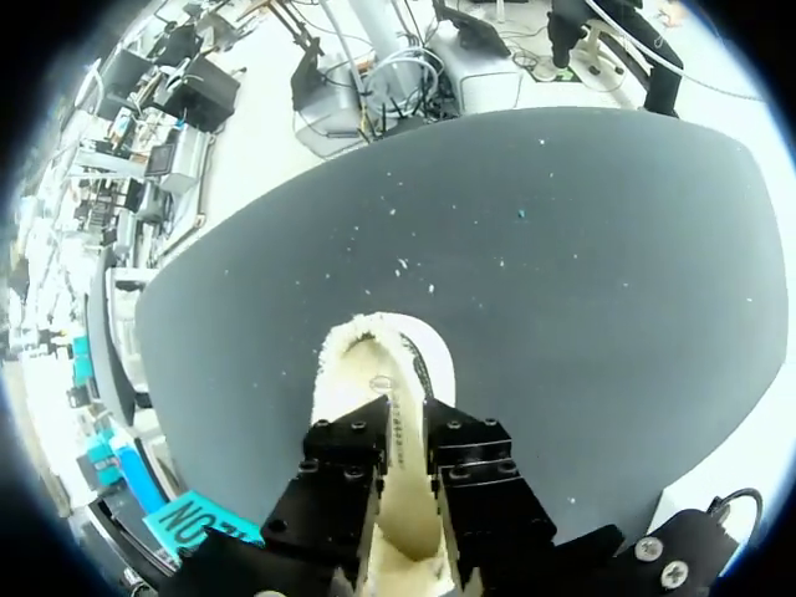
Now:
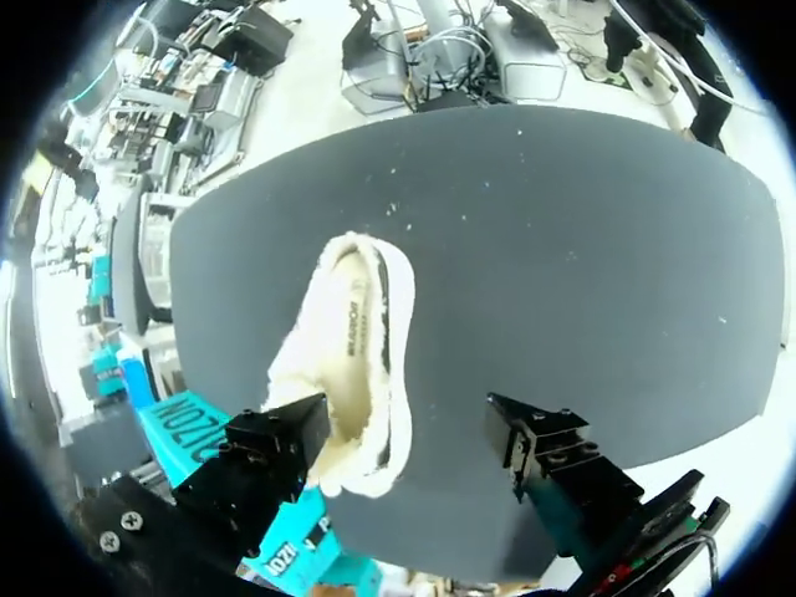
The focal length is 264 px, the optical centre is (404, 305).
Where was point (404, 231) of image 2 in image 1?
[428, 292]
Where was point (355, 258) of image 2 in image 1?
[370, 348]
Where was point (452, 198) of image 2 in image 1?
[482, 237]
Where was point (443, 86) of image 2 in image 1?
[399, 114]
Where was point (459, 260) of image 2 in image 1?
[507, 318]
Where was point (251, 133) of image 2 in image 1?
[209, 193]
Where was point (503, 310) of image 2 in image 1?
[566, 365]
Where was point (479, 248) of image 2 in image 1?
[529, 297]
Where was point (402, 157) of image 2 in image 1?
[403, 191]
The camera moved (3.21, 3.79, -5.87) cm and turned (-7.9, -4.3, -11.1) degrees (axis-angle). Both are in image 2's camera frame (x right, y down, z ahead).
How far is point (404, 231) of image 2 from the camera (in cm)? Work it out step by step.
Same point in image 1: (428, 292)
Lens distortion: small
Without the rotation = (428, 292) rotated by (7.9, 4.3, 11.1) degrees = (454, 262)
Disparity in x = 454 - 404 = 50 px
Pixels from centre = 454 - 404 = 50 px
Depth = (focal length * move right - pixels from centre * move ahead) / disparity = (264 * 3.21 - 50 * (-5.87)) / 50 = (847.44 - (-293.5)) / 50 = 1140.94 / 50 = 22.8 cm
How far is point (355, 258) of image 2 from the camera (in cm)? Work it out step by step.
Same point in image 1: (370, 348)
Lens distortion: small
Without the rotation = (370, 348) rotated by (7.9, 4.3, 11.1) degrees = (386, 306)
Disparity in y = 306 - 258 = 48 px
Pixels from centre = 306 - 305 = 1 px
Depth = (focal length * move down - pixels from centre * move ahead) / disparity = (264 * 3.79 - 1 * (-5.87)) / 48 = (1000.56 - (-5.87)) / 48 = 1006.43 / 48 = 21.0 cm
